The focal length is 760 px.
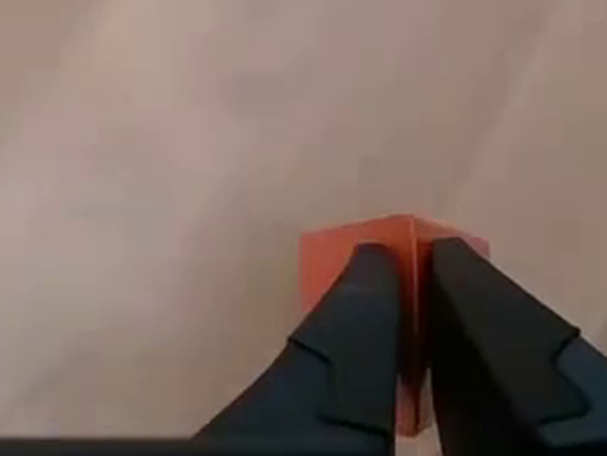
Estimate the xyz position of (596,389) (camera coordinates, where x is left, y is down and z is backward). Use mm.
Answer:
(-25, 14, -65)

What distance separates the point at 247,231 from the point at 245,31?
0.150 ft

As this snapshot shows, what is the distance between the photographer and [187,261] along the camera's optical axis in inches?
6.56

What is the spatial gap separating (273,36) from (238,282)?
5.6 cm

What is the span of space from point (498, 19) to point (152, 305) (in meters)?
0.104

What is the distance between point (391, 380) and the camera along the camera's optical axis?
0.070 meters

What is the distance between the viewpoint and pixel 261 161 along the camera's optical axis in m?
0.169

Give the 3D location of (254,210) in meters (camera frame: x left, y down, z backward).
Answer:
(0.011, -0.004, -0.168)

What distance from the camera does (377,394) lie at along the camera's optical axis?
0.219ft

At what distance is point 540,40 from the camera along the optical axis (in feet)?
0.579

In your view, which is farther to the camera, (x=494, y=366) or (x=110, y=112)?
(x=110, y=112)

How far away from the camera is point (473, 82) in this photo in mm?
175

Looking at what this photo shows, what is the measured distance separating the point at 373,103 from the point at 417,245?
7.5cm

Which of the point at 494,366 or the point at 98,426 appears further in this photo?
the point at 98,426

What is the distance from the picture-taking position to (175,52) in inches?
6.63

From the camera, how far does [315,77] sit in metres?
0.171

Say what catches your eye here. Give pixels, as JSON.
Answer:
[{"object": "orange block", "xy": [377, 231]}]
